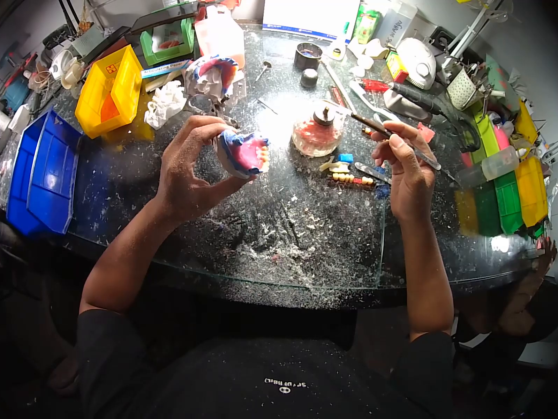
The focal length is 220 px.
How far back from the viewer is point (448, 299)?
0.233m

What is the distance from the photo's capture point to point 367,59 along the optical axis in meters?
0.364

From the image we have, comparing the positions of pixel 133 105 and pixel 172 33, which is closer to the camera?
pixel 133 105

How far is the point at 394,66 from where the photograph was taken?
0.366 metres

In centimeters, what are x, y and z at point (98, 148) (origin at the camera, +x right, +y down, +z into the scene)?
(-34.6, -11.6, 29.0)

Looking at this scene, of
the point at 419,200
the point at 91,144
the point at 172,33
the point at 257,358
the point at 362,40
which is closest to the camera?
the point at 419,200

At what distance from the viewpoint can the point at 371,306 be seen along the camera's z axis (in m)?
0.289

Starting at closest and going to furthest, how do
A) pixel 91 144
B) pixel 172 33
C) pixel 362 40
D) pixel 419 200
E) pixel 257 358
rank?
pixel 419 200 → pixel 257 358 → pixel 91 144 → pixel 172 33 → pixel 362 40

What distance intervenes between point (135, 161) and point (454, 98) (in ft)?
2.552

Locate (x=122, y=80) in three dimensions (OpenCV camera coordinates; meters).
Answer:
(-0.274, -0.228, 0.250)

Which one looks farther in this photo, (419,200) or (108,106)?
(108,106)

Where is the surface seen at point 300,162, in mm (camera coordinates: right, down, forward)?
(32, -70, 318)

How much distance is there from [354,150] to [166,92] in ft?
1.120

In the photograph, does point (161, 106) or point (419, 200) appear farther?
point (161, 106)

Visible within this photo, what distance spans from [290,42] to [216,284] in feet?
1.645

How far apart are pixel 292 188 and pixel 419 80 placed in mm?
430

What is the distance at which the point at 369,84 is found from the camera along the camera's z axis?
0.354m

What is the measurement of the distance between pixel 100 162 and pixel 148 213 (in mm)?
203

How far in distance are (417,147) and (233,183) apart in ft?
0.741

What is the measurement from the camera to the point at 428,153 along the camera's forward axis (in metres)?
0.209

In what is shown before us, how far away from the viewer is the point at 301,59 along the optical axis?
0.329 meters

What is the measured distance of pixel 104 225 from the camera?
0.883ft

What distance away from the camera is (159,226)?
0.224 meters
